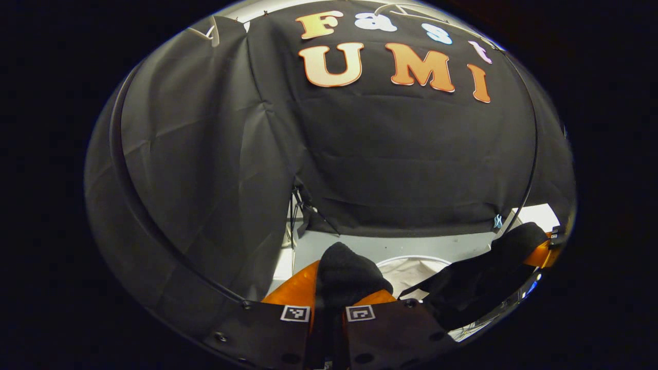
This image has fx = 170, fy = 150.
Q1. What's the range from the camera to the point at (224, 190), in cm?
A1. 62.7

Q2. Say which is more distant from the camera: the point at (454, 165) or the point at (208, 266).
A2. point at (454, 165)

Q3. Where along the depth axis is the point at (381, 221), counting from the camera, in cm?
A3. 118.7

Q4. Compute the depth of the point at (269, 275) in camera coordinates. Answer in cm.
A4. 97.9

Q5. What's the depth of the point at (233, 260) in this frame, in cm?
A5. 68.4

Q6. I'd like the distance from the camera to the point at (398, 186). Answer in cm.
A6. 95.5

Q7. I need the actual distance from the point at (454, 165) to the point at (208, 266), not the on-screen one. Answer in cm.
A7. 146.9

